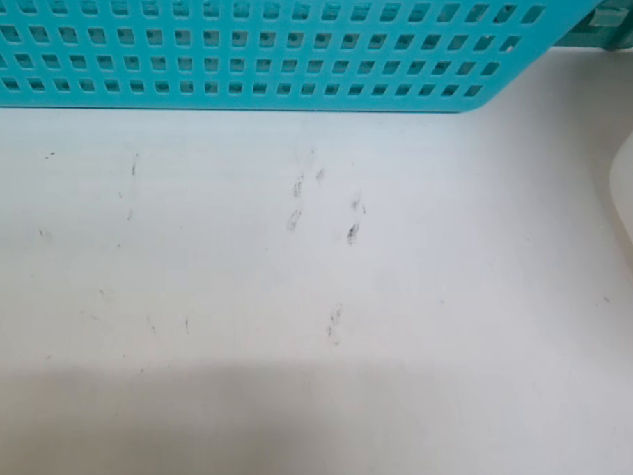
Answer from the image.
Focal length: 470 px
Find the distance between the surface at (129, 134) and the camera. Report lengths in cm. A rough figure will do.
20 centimeters
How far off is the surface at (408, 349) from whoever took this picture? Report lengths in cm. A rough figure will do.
17 centimeters
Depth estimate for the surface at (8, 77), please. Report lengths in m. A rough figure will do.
0.18 meters
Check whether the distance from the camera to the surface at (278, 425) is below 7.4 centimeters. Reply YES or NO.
NO
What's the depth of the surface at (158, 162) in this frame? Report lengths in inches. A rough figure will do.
8 inches
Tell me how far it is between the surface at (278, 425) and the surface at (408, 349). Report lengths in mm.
53 millimeters
